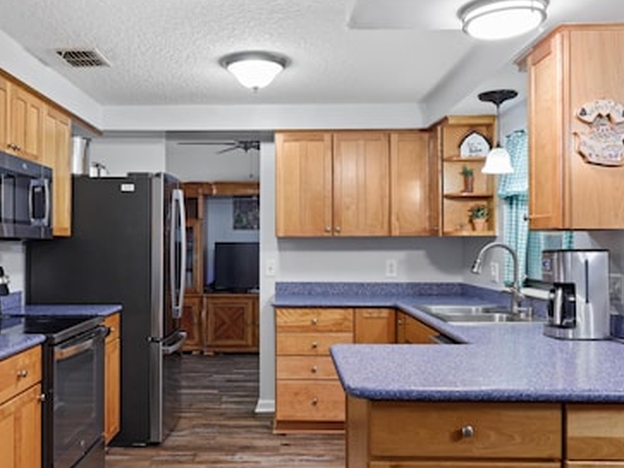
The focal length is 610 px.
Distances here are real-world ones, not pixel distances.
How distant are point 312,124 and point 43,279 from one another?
7.09 feet

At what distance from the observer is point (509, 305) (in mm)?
4008

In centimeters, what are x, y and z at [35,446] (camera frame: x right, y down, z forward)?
(-118, 90, 254)

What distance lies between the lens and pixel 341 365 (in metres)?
1.98

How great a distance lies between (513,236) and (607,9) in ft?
7.08

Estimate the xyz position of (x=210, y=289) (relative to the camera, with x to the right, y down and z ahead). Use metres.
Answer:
(-1.26, 0.69, 7.47)

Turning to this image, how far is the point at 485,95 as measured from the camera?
372 cm

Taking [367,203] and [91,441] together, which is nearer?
[91,441]

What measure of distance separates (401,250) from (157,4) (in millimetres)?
2912

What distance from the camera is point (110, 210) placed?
3884 mm

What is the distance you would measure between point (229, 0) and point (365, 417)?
1.76 m

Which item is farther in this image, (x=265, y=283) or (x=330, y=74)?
(x=265, y=283)

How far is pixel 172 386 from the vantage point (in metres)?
4.12

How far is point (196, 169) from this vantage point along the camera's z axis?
7633mm

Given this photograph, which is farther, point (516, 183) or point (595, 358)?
point (516, 183)

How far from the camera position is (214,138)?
4.79 metres

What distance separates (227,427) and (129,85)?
243 cm

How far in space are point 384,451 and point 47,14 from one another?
2278 mm

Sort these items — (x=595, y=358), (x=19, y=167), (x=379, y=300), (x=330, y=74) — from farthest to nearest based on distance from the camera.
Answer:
(x=379, y=300), (x=330, y=74), (x=19, y=167), (x=595, y=358)

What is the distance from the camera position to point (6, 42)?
2.92 metres

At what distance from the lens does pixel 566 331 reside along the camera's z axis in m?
2.59

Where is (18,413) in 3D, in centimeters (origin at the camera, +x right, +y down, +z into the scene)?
(-118, 72, 238)

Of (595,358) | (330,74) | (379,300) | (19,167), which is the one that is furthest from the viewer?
(379,300)
